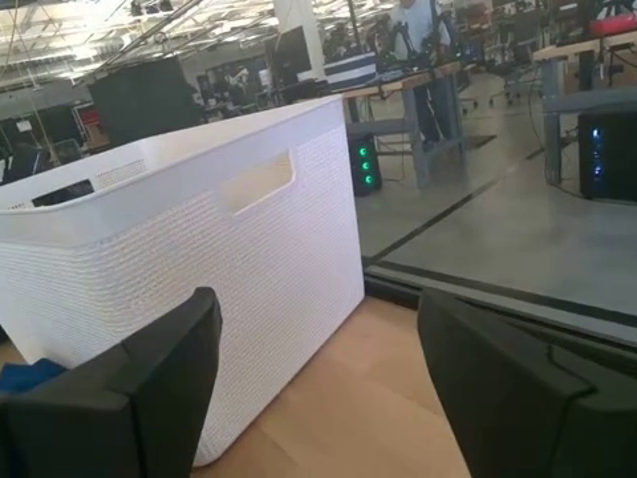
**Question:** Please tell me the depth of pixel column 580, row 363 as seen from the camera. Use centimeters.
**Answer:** 7.2 cm

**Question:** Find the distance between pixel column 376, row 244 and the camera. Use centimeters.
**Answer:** 269.1 cm

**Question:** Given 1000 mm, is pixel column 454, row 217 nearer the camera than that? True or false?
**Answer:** false

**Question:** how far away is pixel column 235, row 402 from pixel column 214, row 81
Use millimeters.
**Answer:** 4455 mm

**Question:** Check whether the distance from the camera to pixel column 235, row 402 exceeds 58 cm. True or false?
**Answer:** false

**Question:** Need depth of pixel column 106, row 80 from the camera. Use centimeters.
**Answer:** 465.9 cm

